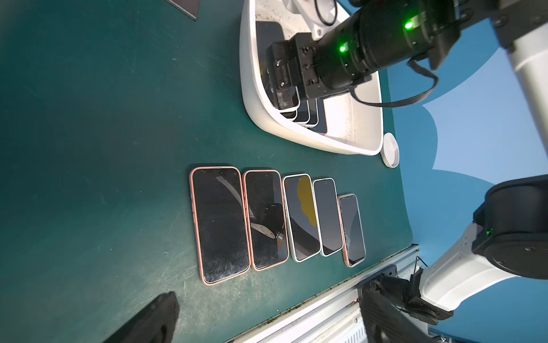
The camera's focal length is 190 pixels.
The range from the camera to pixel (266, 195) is 12.6 inches.
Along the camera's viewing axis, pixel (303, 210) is 14.5 inches out.
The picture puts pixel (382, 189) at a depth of 22.3 inches.
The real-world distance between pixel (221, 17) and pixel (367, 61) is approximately 10.3 inches.
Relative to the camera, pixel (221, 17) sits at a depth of 12.3 inches.
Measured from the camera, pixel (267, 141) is 13.4 inches away.
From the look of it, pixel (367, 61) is 7.0 inches from the camera.
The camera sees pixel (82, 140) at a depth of 7.9 inches.
